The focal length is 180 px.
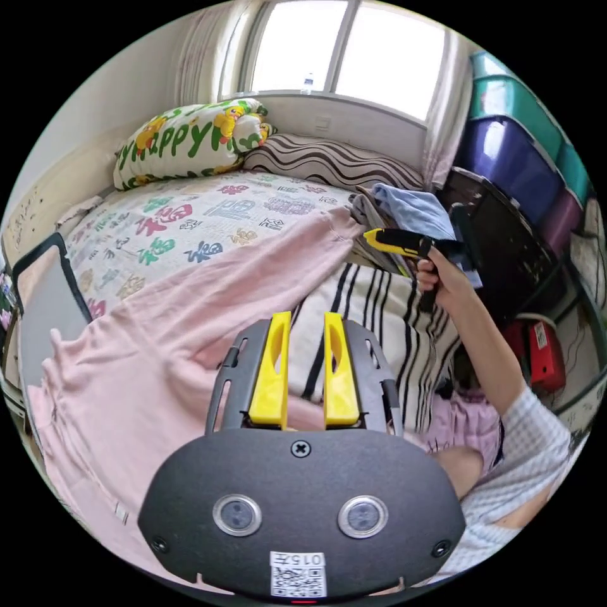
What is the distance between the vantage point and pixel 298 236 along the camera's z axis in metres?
0.37

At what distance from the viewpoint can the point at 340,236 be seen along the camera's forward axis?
1.391 ft

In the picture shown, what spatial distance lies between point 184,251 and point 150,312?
0.621 ft

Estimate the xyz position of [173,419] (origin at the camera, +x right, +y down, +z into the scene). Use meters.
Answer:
(-0.178, 0.147, 0.170)

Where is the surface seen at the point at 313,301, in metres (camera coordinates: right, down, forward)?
(0.012, -0.013, 0.308)

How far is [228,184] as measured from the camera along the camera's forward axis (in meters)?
0.67

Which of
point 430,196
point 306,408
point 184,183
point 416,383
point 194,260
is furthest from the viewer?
point 184,183

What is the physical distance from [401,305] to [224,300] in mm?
340

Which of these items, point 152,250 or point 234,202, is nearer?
point 152,250

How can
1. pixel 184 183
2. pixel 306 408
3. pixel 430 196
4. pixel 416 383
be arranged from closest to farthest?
pixel 306 408
pixel 416 383
pixel 430 196
pixel 184 183

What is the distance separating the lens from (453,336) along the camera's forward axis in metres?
0.32

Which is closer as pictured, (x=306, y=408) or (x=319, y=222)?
(x=306, y=408)

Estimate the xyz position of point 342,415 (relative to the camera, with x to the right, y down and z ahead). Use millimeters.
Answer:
(14, 40, 61)

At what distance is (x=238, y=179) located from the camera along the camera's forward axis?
2.386ft

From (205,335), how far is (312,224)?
32.7 cm

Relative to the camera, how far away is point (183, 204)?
525mm

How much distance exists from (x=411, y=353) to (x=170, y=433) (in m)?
0.41

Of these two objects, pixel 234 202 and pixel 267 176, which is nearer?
pixel 234 202

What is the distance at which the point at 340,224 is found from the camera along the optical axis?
0.44 m

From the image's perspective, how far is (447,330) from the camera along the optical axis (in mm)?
320

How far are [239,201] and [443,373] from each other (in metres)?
0.81

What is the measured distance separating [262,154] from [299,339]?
1.10 metres

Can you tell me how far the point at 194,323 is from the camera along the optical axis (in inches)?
9.72
